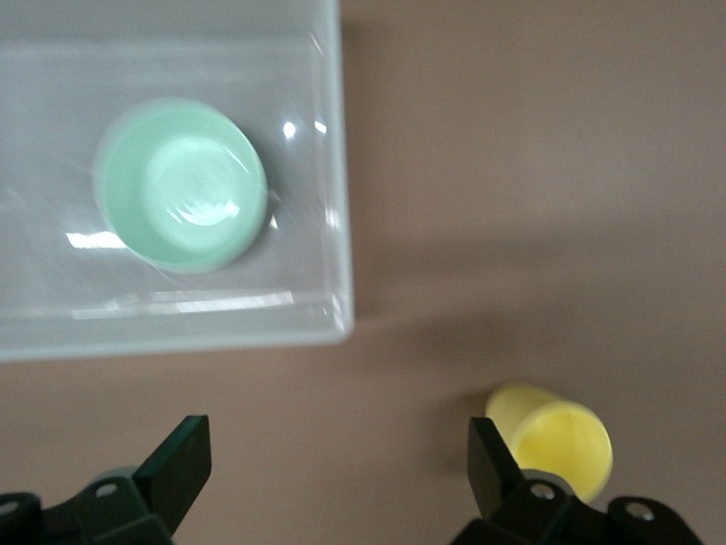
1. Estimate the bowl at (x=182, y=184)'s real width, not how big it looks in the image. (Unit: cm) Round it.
About 15 cm across.
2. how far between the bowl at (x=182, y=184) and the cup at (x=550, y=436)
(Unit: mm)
Estimated: 372 mm.
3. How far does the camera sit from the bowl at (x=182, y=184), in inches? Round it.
14 in, roughly.
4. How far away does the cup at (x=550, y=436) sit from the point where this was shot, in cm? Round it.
About 37 cm from the camera.
